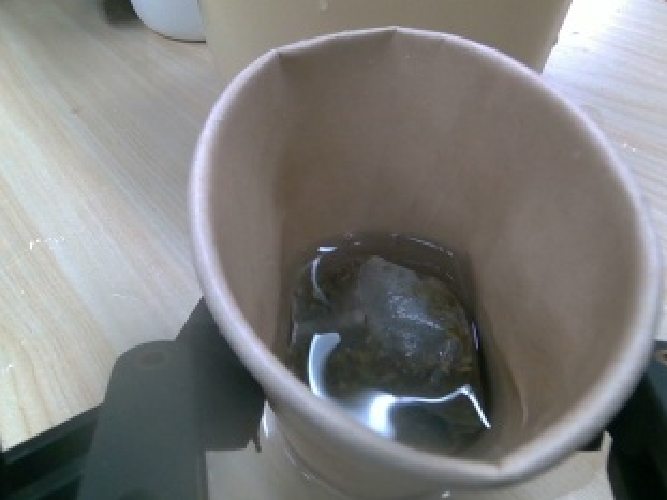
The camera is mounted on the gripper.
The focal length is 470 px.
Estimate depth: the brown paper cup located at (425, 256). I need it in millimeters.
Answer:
135 mm.
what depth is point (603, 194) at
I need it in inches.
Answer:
2.9 in.
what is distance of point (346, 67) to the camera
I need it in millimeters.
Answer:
91 mm.
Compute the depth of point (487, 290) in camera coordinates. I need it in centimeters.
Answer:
11.3 cm.
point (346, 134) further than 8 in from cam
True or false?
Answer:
False.
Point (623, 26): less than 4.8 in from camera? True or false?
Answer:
False.
